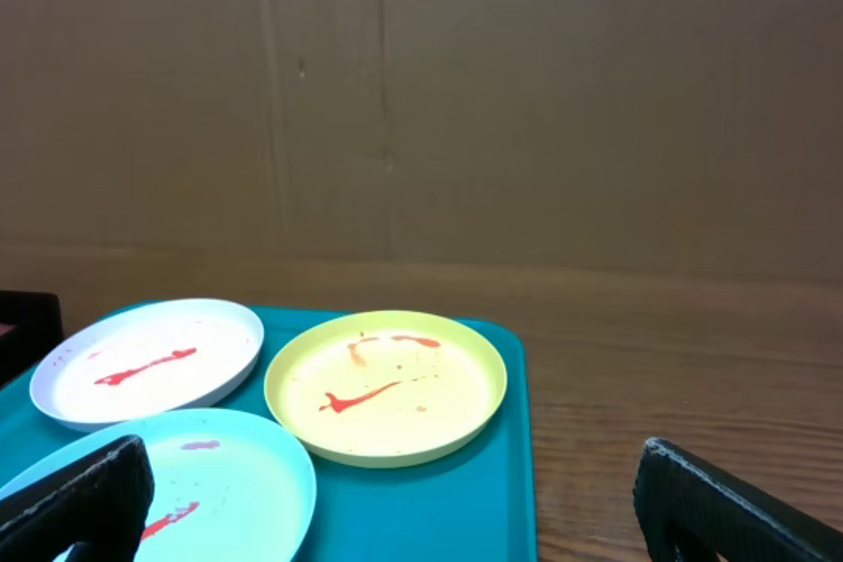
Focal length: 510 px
Input: Which half of the frame is the better place to drop a tool that must not touch the white plate at <161, 358>, right or left?
Output: right
Input: Would the white plate at <161, 358> sit on the left once the photo is rotated through 180 degrees?
Output: no
